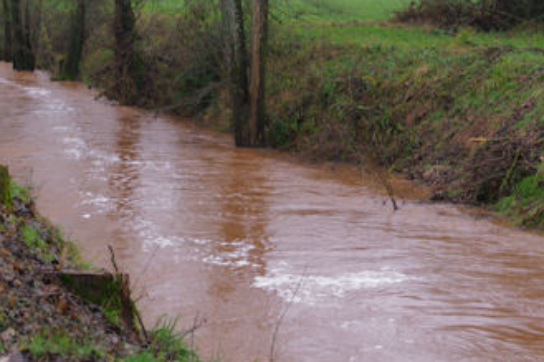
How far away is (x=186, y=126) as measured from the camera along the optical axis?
75.4 feet

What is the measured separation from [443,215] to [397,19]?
12825 mm

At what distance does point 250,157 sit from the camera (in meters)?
17.9

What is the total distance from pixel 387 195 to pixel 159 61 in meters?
12.9

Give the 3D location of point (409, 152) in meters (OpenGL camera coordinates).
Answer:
(2.79, 0.58, -16.66)

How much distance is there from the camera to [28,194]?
12.2 metres

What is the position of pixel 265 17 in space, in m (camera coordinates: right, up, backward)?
(-0.15, 3.64, -17.85)

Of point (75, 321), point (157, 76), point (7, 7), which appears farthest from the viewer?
point (7, 7)

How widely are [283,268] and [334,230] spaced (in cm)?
209

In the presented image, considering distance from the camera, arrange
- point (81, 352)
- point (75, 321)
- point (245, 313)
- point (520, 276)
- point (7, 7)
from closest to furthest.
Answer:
point (81, 352) < point (75, 321) < point (245, 313) < point (520, 276) < point (7, 7)

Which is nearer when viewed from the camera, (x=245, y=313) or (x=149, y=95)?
(x=245, y=313)

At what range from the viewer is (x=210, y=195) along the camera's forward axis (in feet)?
46.7

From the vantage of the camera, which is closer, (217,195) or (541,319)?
(541,319)

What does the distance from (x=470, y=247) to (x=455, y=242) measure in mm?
291

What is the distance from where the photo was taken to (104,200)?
1354cm

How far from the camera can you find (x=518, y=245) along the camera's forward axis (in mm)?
11507

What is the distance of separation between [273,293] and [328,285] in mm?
738

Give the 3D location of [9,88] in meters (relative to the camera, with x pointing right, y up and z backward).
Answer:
(-9.89, 3.48, -29.64)

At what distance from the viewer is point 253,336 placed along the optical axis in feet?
25.7

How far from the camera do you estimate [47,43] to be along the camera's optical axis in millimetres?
34394

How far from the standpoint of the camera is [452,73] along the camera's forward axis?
1724 cm

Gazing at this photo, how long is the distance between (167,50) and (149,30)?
101 centimetres

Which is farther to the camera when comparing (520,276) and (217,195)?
(217,195)
